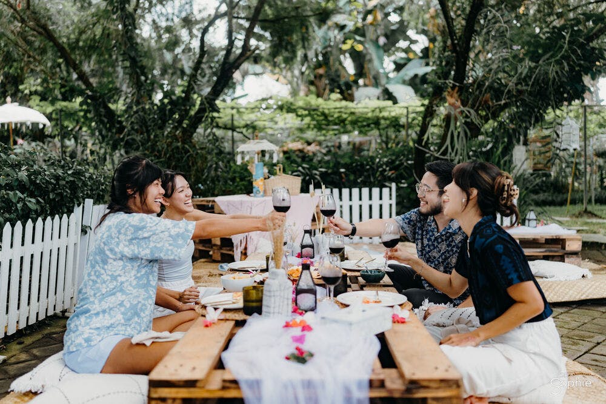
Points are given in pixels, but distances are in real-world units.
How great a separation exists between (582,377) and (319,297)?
1.47m

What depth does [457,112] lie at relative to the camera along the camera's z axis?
24.1 ft

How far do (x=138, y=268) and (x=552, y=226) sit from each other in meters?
5.15

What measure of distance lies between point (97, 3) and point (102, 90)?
1.30m

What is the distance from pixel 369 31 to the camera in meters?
14.3

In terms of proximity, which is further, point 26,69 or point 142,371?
point 26,69

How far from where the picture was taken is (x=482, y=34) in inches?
291

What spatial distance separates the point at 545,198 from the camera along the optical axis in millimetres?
8656

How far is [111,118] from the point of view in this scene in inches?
316

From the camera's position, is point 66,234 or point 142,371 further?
point 66,234

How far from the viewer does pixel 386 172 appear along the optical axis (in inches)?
370

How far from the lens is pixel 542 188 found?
29.0 feet

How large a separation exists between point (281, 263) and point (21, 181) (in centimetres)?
298

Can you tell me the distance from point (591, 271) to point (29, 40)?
8.24 meters

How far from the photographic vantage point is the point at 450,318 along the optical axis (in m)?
2.56

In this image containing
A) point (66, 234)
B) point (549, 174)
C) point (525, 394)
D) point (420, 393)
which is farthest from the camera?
point (549, 174)

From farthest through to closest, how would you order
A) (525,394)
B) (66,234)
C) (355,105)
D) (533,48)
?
(355,105)
(533,48)
(66,234)
(525,394)

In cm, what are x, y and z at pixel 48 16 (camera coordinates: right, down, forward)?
(-367, -268, 781)

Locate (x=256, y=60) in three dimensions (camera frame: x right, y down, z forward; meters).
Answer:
(-0.89, -2.73, 10.43)

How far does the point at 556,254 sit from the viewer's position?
5.83 metres

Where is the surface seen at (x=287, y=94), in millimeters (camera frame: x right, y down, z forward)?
(-462, -3223, 16203)

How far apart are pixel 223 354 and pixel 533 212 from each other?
18.0 ft

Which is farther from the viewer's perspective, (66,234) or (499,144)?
(499,144)
